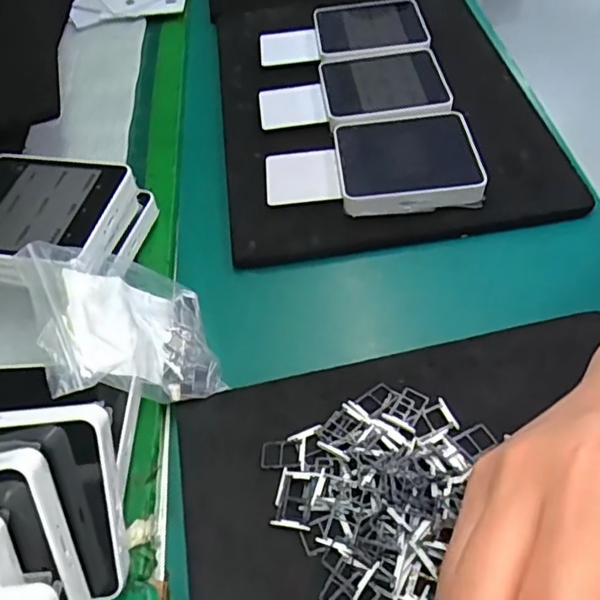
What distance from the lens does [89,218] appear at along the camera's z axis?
0.331 meters

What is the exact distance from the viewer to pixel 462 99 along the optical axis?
17.51 inches

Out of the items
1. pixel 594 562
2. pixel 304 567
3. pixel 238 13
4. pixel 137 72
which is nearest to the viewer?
pixel 594 562

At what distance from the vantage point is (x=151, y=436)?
0.994 feet

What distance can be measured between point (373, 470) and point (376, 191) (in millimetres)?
191

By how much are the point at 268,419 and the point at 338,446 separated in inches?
1.66

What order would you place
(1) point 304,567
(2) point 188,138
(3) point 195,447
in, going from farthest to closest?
1. (2) point 188,138
2. (3) point 195,447
3. (1) point 304,567

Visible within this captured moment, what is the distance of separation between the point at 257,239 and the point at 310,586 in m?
0.221

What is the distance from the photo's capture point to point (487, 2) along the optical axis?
67.52 inches

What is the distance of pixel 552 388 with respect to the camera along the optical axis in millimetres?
304

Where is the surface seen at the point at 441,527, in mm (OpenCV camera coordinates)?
(64, 104, 260)

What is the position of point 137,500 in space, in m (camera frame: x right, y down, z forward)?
(-0.081, 0.100, 0.284)

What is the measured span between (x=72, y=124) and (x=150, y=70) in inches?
3.72

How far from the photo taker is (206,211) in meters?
0.424

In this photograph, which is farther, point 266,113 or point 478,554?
point 266,113

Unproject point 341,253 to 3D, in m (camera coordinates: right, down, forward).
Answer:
(0.028, -0.032, 0.386)

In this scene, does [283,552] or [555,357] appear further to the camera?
[555,357]

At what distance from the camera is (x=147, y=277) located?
33.8cm

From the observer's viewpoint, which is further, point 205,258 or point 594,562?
point 205,258

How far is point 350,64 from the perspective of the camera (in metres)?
0.478

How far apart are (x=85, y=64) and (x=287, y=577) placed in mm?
476

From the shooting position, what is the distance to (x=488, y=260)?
38.2 cm

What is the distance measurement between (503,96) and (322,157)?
155 mm
